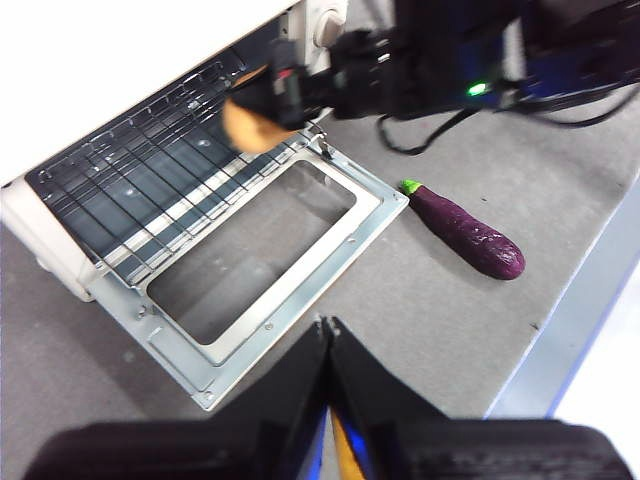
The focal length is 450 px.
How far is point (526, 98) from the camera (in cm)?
27.5
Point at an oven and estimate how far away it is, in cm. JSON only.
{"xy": [150, 230], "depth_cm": 45.3}
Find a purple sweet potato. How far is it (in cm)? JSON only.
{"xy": [465, 230], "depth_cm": 49.1}
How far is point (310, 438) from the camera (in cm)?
9.3
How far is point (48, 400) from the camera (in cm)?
40.6
